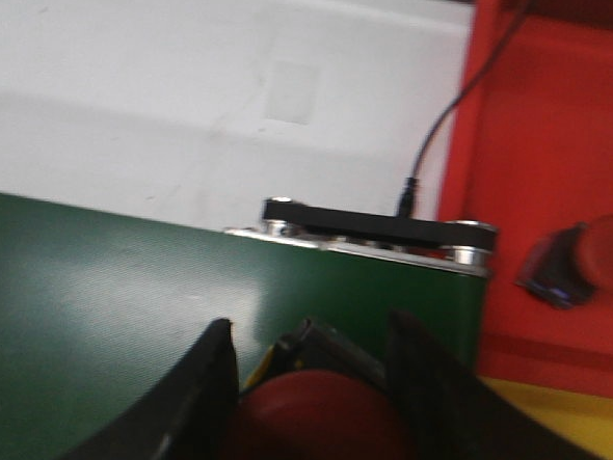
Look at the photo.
| depth diff point column 91, row 155 - point column 50, row 223 | 0.080 meters |
| Distance (point column 91, row 155, point column 533, row 68) | 0.290 meters |
| real distance point column 570, row 339 to point column 499, row 449 | 0.267 meters |
